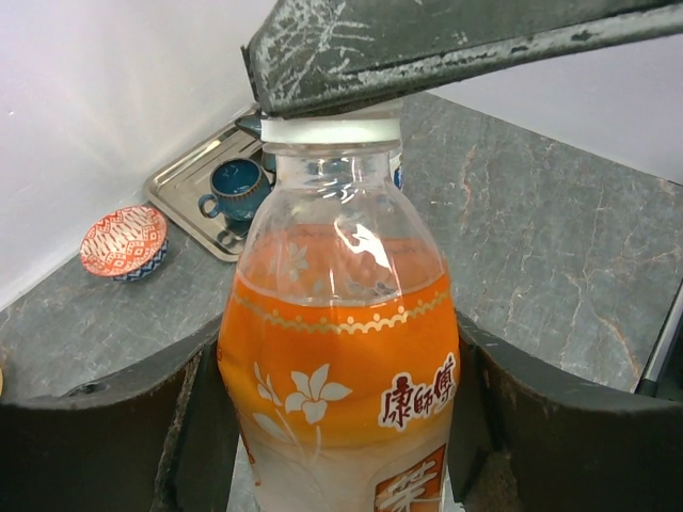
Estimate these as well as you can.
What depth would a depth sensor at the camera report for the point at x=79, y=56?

53.4 cm.

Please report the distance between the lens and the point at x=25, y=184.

55.2 cm.

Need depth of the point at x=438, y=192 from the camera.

63.4 cm.

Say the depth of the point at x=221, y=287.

56.5 cm.

